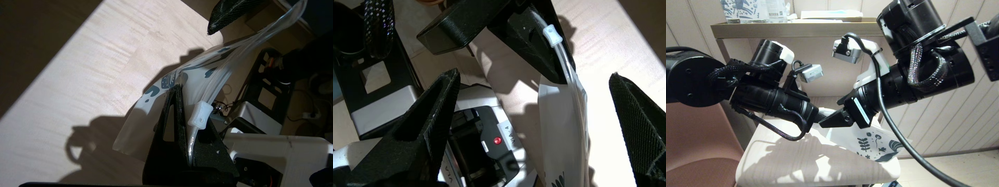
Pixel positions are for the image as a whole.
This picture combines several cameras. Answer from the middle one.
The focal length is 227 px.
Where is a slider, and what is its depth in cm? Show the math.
Location: (552, 35)
Edge pixels: (546, 26), (557, 44)
Apparent size = sqrt((557 - 546)^2 + (44 - 26)^2) = 21 px
Actual size ≈ 1.4 cm
Depth = focal length * actual size / apparent size = 227 * 1.4 / 21 = 15.1 cm
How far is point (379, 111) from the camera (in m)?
0.47
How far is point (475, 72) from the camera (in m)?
1.14
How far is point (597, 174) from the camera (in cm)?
27.5
